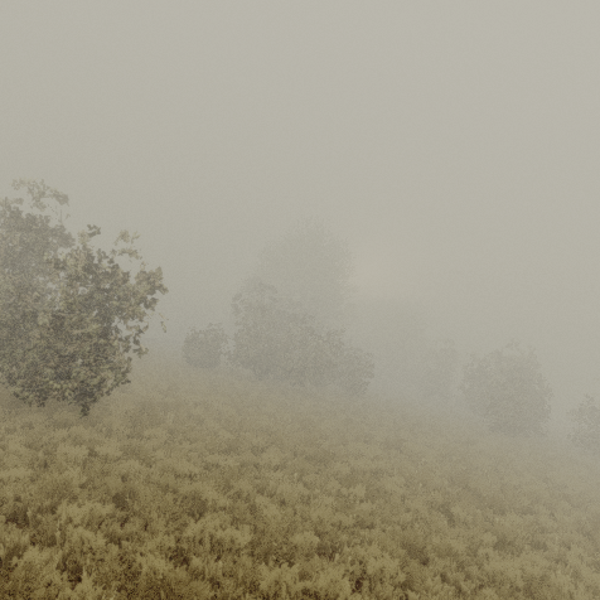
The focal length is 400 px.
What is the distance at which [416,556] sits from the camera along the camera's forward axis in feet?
24.3

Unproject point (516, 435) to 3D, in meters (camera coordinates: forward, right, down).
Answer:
(27.94, 14.82, 9.49)

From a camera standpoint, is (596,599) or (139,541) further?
(596,599)

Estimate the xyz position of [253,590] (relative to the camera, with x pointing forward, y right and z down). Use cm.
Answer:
(545, -66, 418)

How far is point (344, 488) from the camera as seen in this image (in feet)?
30.8

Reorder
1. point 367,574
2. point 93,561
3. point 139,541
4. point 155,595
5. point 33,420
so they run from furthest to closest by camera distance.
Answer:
point 33,420
point 367,574
point 139,541
point 93,561
point 155,595

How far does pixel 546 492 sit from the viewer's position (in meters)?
12.8

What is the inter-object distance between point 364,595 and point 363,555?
0.71 meters

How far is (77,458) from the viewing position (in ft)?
26.7

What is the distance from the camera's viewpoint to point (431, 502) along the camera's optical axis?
10.4 meters

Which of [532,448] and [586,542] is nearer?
[586,542]

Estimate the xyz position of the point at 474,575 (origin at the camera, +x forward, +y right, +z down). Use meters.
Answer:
(7.25, 3.21, 5.12)

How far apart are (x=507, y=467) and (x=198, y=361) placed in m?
22.5

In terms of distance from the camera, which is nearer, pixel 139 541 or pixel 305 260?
pixel 139 541

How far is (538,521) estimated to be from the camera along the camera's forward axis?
1081 cm

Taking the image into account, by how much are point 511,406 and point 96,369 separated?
2644 cm

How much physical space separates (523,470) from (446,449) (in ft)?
10.4

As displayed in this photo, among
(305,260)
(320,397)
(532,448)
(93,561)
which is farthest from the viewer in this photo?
(305,260)

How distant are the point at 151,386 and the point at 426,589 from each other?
49.2 ft

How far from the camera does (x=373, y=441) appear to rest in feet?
56.5

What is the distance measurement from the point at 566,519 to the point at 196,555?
34.0ft

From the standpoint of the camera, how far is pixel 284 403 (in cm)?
2194
